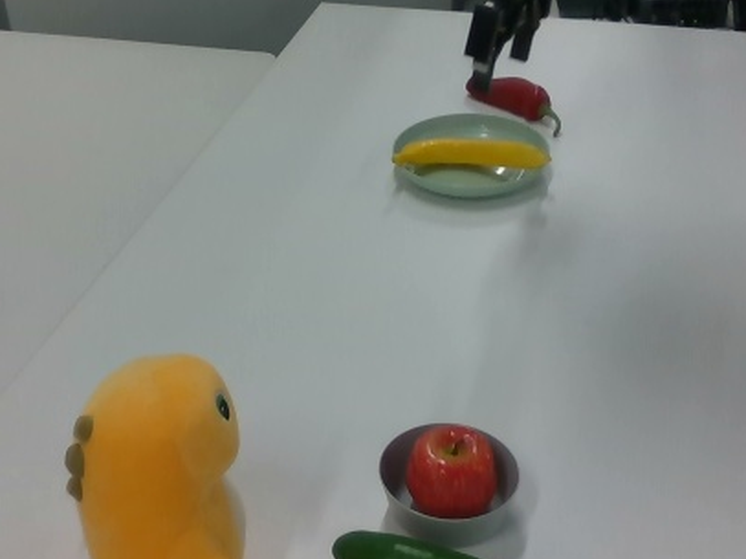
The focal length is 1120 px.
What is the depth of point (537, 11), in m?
1.233
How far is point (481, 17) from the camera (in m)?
1.167
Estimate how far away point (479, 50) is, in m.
1.188
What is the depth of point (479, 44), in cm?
120.5
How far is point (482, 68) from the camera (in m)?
1.214
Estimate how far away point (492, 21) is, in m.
1.162
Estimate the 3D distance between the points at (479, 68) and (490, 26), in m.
0.060
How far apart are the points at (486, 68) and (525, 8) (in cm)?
7.3
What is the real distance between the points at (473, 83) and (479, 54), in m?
0.049
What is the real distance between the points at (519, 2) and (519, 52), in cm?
10.2
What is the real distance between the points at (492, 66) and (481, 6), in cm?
7.3
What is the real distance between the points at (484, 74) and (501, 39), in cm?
4.1
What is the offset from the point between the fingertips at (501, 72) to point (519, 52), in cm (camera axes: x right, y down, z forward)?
2.6, -2.8, 2.2
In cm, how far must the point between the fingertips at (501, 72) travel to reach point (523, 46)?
4.6
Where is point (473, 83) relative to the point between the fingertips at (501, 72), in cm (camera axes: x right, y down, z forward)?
-3.8, 2.0, -3.7
